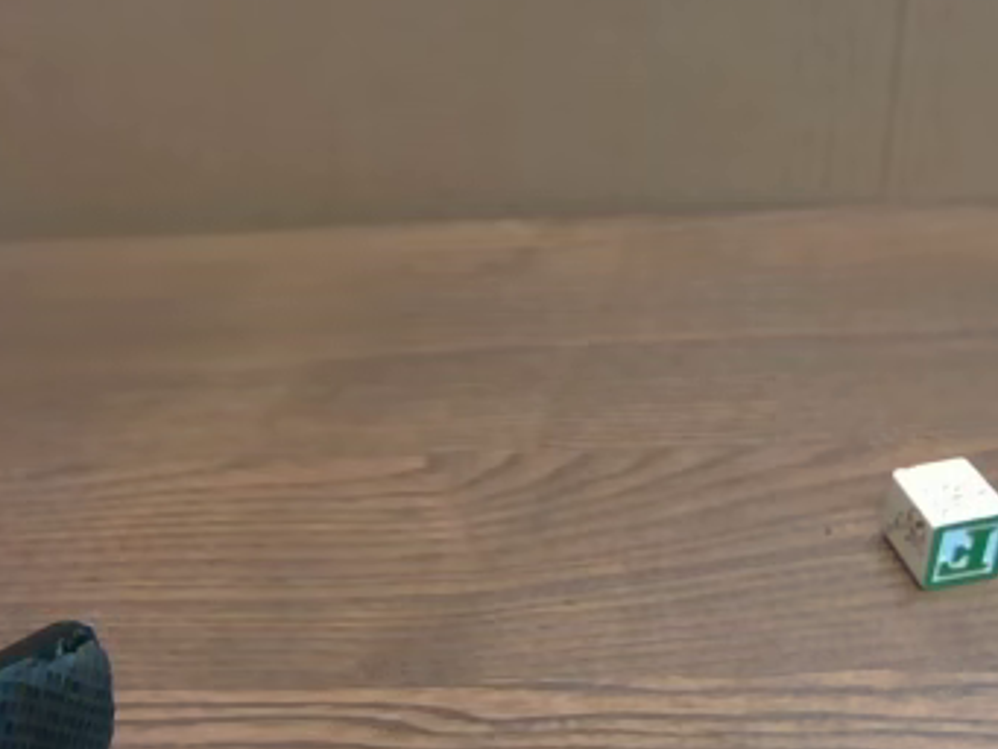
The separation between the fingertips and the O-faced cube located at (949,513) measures 9.8 inches.
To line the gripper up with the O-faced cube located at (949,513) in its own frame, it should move 4.6 inches to the right and 4.5 inches down.
